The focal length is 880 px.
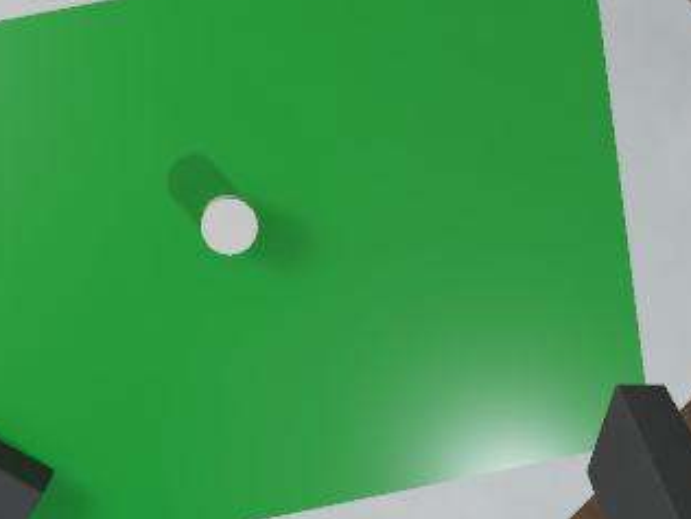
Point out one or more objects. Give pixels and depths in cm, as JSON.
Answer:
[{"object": "cap", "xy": [228, 224], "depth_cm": 40.1}]

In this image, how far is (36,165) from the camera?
0.412 metres

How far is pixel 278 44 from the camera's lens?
0.421m

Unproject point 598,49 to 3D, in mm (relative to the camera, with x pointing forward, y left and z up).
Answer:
(443, -122, 102)

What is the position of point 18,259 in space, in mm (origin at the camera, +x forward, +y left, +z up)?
(417, 160, 0)

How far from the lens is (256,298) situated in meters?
0.437

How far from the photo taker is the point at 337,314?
444mm

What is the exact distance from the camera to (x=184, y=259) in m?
0.429

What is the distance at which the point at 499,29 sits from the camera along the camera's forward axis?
43.5 centimetres

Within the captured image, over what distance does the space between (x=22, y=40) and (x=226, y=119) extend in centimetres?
10.2

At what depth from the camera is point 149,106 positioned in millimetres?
416

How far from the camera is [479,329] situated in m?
0.455
